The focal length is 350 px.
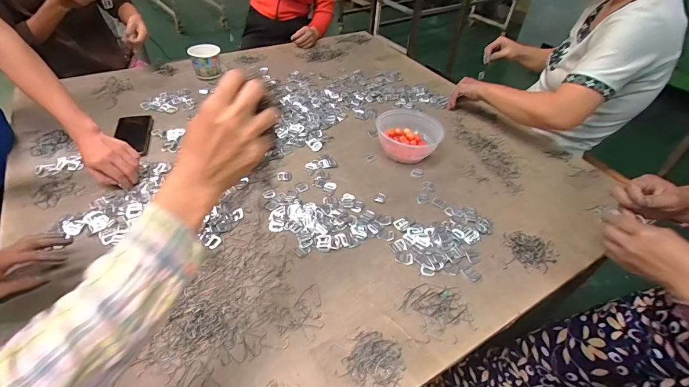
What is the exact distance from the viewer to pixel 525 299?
23.84 inches

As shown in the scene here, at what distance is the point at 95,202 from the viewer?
0.705m

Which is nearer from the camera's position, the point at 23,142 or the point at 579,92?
the point at 579,92

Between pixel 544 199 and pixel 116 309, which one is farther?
pixel 544 199

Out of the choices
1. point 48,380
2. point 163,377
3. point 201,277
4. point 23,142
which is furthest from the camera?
point 23,142

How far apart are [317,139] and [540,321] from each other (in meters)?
0.732

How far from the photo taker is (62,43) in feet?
3.770

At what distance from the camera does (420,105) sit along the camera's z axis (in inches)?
42.41

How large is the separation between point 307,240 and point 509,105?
0.666m

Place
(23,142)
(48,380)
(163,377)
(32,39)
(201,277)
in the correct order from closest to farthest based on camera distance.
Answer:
(48,380), (163,377), (201,277), (23,142), (32,39)

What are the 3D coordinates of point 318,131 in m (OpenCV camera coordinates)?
(-0.069, -0.165, 0.929)

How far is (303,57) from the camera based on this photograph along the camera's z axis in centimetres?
127.9

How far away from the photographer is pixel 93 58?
123.6 cm

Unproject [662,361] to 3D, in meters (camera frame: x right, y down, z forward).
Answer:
(0.558, 0.296, 0.610)

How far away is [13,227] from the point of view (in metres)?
0.654

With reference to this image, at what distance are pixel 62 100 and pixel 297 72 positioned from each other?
0.665m

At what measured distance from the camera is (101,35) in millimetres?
1250

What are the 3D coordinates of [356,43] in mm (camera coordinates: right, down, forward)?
(51, -613, 1417)

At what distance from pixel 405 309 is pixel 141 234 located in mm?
418

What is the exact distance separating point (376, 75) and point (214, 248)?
0.871m

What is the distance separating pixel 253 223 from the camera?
687 millimetres

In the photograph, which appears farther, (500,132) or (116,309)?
(500,132)

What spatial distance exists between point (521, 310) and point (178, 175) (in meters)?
0.570
